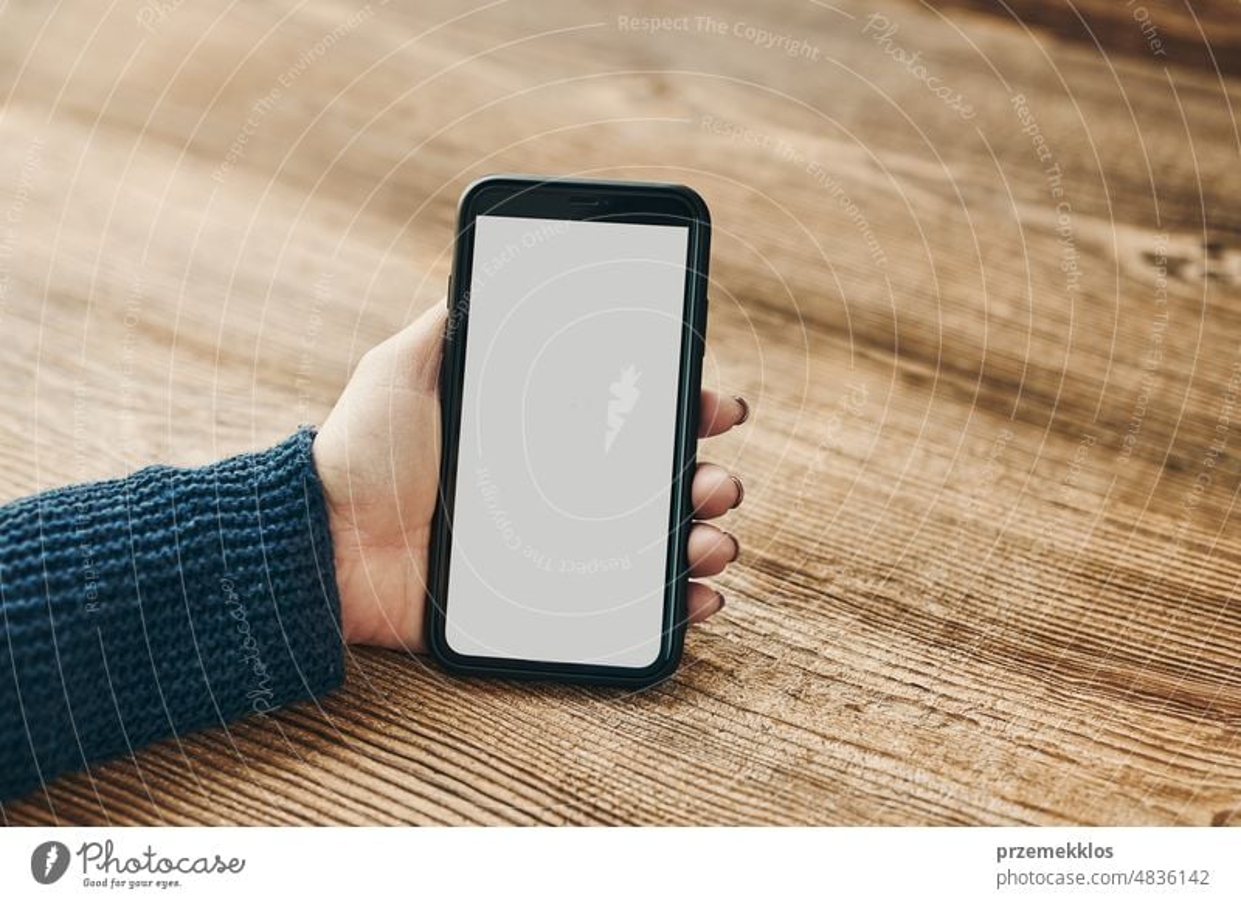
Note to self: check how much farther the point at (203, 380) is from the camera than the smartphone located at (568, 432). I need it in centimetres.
My estimate is 7.5 cm.
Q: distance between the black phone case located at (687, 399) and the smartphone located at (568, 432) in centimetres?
I get 3.7 cm.
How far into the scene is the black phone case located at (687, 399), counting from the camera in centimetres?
Roughly 49.6 cm from the viewpoint.
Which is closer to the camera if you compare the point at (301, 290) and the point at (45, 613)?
The point at (45, 613), by the look of it.
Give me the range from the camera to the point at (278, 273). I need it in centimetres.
It's about 62.2 cm away.
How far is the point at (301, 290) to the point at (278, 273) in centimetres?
Looks like 1.3 cm.
